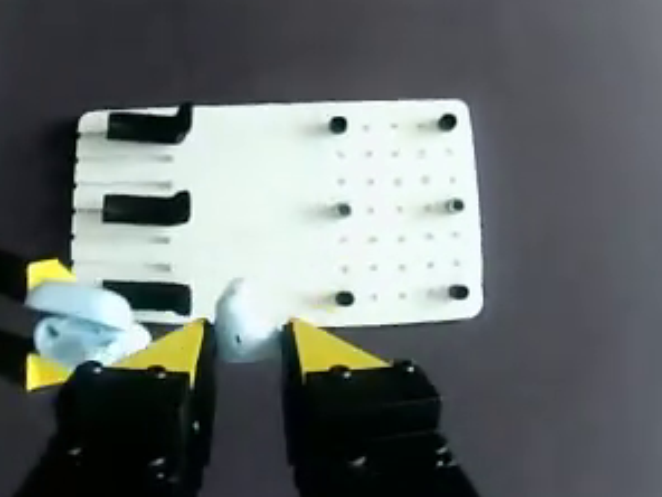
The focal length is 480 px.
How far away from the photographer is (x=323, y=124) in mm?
328

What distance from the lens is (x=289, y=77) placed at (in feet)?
1.100

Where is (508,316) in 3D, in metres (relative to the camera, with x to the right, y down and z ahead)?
(0.133, 0.055, 0.337)

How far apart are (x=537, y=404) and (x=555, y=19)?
0.319 metres

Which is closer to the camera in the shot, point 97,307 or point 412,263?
point 97,307

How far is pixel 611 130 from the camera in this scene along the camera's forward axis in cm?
34.6

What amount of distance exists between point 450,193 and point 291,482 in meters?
0.241

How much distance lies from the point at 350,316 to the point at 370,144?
12.1cm

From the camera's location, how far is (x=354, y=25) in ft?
1.113

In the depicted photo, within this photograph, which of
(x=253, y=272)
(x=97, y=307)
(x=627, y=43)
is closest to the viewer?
(x=97, y=307)

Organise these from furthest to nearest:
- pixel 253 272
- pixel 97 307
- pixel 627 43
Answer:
pixel 627 43
pixel 253 272
pixel 97 307

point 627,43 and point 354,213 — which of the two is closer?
point 354,213

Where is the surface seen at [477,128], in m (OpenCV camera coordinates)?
(0.113, -0.086, 0.340)

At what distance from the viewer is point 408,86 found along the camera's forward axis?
0.339m

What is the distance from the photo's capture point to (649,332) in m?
0.342

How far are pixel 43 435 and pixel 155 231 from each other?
0.203 m

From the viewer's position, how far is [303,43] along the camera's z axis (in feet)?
1.106

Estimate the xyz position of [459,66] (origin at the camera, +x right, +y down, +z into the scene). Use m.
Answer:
(0.104, -0.137, 0.342)

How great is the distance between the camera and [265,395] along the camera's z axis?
12.88 inches

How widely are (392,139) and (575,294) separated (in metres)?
0.192

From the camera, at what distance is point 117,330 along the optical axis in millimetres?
181

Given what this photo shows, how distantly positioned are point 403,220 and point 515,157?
104mm

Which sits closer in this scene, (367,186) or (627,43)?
(367,186)
